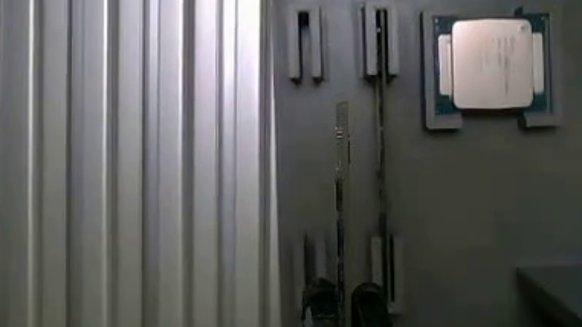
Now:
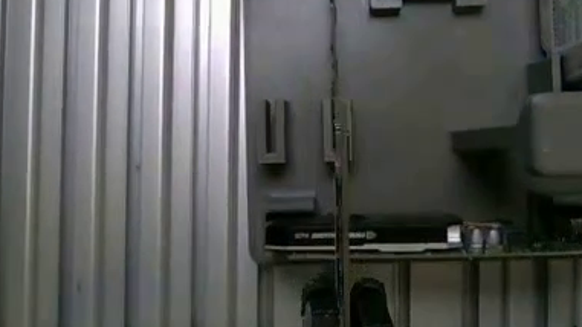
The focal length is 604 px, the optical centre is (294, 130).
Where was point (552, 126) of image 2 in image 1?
out of view
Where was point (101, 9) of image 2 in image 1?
[109, 118]
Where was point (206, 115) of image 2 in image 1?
[233, 242]
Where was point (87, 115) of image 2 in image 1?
[96, 241]
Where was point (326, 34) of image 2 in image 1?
[372, 153]
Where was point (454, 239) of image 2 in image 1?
out of view
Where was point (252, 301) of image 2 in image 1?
out of view
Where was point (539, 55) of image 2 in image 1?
out of view
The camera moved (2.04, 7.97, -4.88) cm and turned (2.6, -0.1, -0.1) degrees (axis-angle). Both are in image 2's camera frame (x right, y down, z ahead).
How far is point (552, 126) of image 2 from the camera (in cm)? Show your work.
Match in image 1: out of view, so can't triangulate
Depth: about 20.1 cm
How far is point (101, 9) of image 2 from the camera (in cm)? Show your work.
Match in image 1: (109, 118)
Lens distortion: small
With the camera's turn undone = (109, 118) rotated by (-2.6, 0.1, 0.1) degrees = (110, 145)
Disparity in y = 145 - 9 = 136 px
Pixels from centre = 145 - 130 = 15 px
Depth = (focal length * move down - pixels from centre * move ahead) / disparity = (604 * 7.97 - 15 * (-4.88)) / 136 = (4813.88 - (-73.2)) / 136 = 4887.08 / 136 = 35.9 cm
